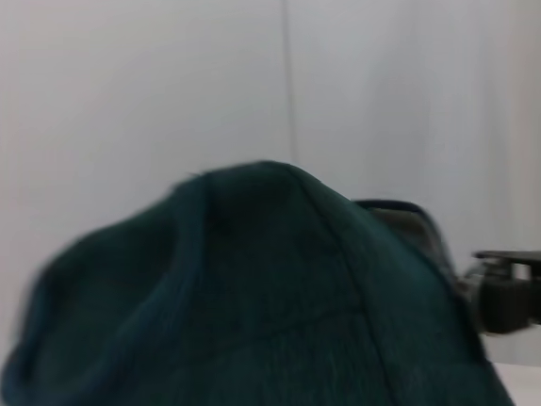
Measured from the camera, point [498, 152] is 116.6 centimetres away.
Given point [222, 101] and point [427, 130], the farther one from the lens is point [427, 130].
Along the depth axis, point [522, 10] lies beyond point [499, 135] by 17.7 centimetres.
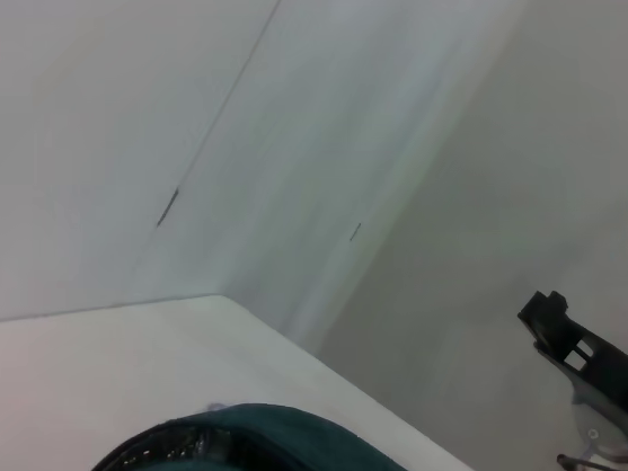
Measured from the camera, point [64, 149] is 49.0 centimetres away.
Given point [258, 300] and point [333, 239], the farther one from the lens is point [333, 239].
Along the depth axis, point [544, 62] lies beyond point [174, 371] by 93.2 centimetres.
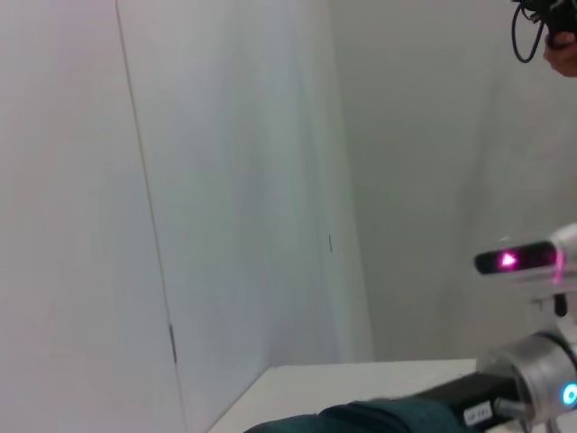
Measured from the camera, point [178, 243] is 62.8 centimetres away.
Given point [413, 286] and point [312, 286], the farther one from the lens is point [413, 286].
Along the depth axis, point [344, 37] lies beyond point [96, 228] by 103.4 centimetres.
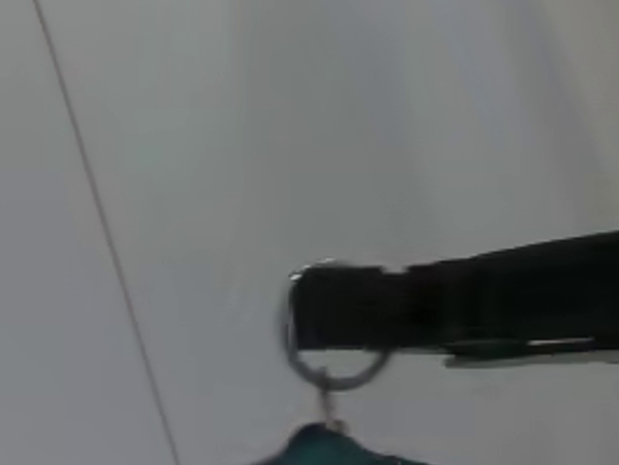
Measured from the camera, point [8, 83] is 66.2 centimetres away.
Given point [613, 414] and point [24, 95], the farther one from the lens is point [613, 414].
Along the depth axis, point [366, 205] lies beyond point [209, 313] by 17.1 centimetres.
